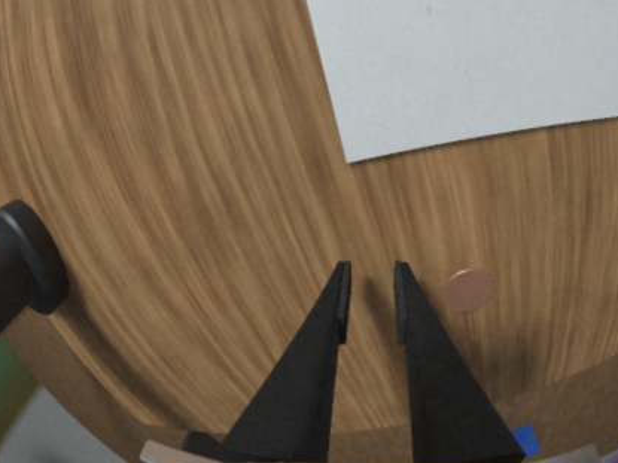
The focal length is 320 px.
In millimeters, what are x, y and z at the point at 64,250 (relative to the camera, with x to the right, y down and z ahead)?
(-173, 16, 180)

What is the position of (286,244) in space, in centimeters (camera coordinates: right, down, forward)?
(-1.0, 0.6, 14.3)

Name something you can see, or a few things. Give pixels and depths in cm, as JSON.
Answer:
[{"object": "coin", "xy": [466, 289], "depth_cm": 13.6}]

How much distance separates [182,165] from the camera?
0.442 ft

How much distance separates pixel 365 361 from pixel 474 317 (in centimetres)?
6.6

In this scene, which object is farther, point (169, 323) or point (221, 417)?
point (221, 417)

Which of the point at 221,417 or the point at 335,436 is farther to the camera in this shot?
the point at 335,436

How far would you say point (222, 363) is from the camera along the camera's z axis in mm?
193

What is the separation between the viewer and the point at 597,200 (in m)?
0.10

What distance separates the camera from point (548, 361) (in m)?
0.15

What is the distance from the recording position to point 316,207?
0.13 m

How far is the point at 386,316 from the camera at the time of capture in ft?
0.50

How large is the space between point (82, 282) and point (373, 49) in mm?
230

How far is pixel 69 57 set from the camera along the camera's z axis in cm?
11.9

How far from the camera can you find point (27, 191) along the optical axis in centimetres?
16.5

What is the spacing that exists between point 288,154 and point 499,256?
4.15 inches

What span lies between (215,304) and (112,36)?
0.483ft
